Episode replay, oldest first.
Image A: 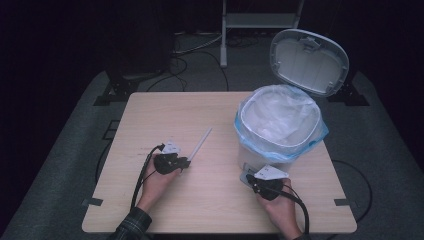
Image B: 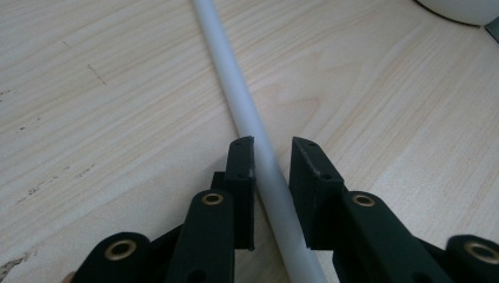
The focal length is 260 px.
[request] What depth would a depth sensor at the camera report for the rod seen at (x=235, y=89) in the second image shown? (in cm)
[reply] 13.2 centimeters from the camera.
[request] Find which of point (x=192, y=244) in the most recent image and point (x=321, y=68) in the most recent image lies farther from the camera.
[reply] Point (x=321, y=68) in the most recent image, by depth.
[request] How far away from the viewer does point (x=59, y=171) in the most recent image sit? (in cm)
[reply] Its depth is about 11.0 centimeters.
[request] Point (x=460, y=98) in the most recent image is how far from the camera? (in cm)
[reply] Depth: 14.7 centimeters.
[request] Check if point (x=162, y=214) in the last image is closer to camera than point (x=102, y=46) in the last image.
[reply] Yes.
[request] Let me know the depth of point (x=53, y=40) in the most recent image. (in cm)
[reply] Maybe 14.8 centimeters.
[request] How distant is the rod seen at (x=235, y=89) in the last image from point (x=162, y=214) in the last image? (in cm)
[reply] Looks like 6.9 centimeters.
